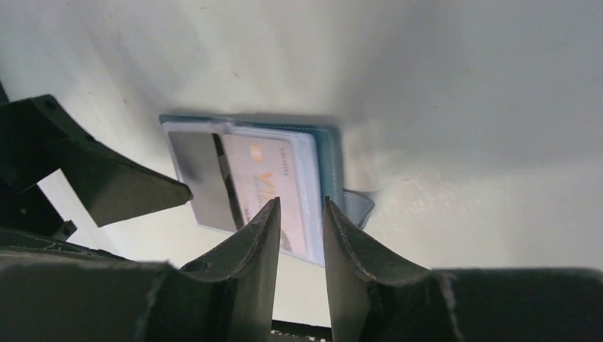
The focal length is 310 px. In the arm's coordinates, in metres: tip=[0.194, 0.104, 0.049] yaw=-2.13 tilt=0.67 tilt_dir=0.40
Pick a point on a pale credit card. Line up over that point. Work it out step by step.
Pale credit card: at (260, 157)
Going straight down, the gripper lands at: (338, 171)
Error right in the image ≈ -0.049 m
Error up in the image ≈ 0.000 m
Image right, in the arm's axes = (cos(yaw), sin(yaw)) = (cos(-2.13), sin(-2.13)) = (-0.531, -0.848)
Image up, in the arm's axes = (-sin(yaw), cos(yaw)) = (0.848, -0.531)
Move = error right × image right + error up × image up = -0.049 × (-0.531, -0.848) + 0.000 × (0.848, -0.531) = (0.026, 0.042) m
Goal = tip + move = (0.194, 0.104) + (0.026, 0.042) = (0.220, 0.146) m
Length of the move = √(0.026² + 0.042²) = 0.049 m
Already lined up (within 0.02 m)? 0.049 ≥ 0.02, so no
